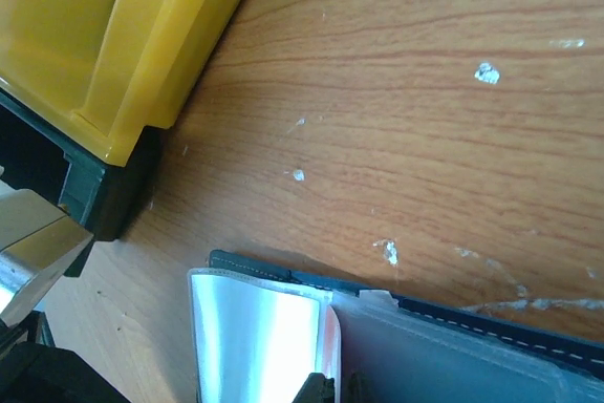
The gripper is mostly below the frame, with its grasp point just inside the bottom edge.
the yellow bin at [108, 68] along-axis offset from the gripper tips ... 114 mm.
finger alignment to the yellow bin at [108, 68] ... Left: 98 mm and up: 61 mm.
